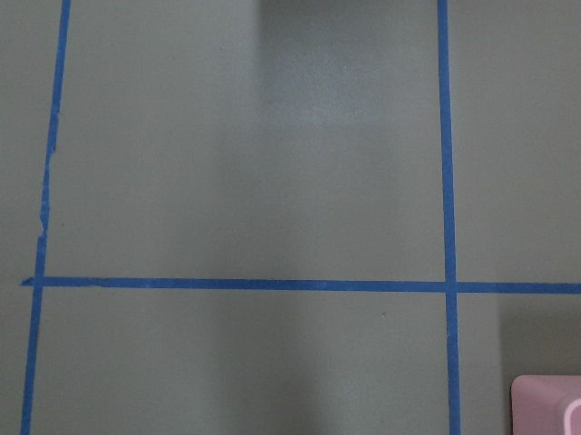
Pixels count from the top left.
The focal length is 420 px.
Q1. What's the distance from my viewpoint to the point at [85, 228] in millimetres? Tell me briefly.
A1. Approximately 423 mm.

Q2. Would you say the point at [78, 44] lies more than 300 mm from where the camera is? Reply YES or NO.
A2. YES

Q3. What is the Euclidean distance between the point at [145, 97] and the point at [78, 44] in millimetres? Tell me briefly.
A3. Looks like 98 mm.

